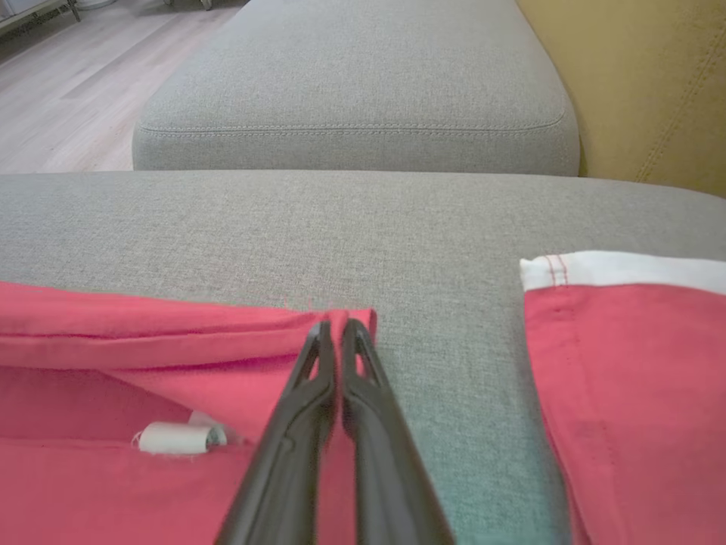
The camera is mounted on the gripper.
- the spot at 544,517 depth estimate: 123 mm
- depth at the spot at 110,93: 1391 mm
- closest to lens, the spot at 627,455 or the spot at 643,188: The spot at 627,455
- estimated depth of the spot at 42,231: 235 mm
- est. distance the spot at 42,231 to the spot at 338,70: 355 mm
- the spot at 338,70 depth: 454 mm
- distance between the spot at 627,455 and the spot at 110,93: 1814 mm
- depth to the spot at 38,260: 210 mm
